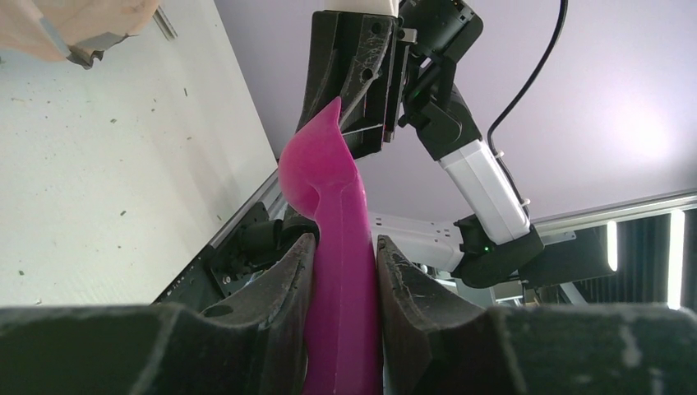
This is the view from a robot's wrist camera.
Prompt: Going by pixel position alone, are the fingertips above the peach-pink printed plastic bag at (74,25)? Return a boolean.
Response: False.

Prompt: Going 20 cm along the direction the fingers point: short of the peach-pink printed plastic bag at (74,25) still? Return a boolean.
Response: false

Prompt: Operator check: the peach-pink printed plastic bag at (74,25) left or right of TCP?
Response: My answer: left.

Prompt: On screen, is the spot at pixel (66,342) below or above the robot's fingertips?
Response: In the photo, the spot at pixel (66,342) is below the robot's fingertips.

